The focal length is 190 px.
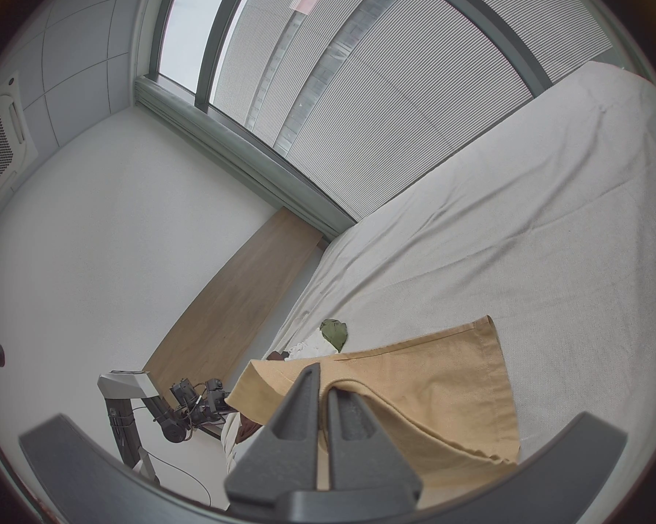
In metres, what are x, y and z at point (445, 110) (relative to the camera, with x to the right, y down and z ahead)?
(0.560, -0.720, 0.673)

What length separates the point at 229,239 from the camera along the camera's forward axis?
1.154 meters

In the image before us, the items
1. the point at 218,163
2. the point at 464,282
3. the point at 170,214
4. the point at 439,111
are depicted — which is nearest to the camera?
the point at 464,282

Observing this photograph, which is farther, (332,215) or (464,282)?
(332,215)

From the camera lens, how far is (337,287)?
783 mm

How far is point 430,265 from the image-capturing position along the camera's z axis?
0.416 metres

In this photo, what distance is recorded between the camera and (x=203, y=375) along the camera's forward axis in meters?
0.757

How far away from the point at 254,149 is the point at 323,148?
1.535ft

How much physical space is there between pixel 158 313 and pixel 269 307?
0.635 meters

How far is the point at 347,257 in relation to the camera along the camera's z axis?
0.924 m

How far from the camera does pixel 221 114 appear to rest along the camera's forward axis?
113.1cm

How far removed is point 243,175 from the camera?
4.208 ft

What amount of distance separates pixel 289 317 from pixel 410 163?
108.3 cm

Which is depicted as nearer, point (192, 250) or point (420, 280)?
point (420, 280)

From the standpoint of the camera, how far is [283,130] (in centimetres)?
110.2

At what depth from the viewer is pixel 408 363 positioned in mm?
295

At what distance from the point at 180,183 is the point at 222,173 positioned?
1.111ft

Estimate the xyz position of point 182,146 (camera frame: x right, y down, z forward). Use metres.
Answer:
(-1.189, -0.963, 1.173)

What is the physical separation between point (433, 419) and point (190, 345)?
1.062m

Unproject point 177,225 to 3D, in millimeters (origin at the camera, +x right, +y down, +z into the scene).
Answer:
(-952, -238, 992)

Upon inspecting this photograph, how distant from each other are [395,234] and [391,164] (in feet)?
1.816

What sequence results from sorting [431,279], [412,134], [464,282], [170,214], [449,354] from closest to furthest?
[449,354] < [464,282] < [431,279] < [412,134] < [170,214]

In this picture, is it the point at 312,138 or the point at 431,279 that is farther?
the point at 312,138
